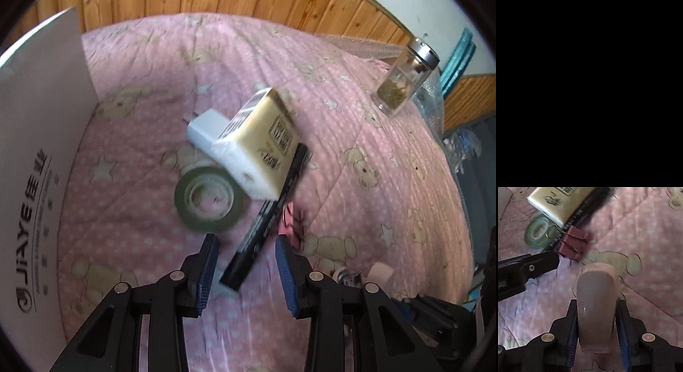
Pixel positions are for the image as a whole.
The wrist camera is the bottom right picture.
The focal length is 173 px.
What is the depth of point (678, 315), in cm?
11.4
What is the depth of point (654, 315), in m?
0.122
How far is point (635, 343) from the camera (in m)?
0.076
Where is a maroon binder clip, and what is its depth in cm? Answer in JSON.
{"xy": [574, 245], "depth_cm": 17.1}
